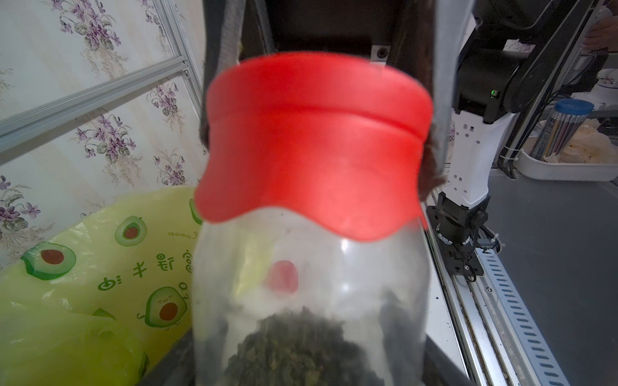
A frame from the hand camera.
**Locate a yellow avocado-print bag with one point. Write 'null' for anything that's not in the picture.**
100,267

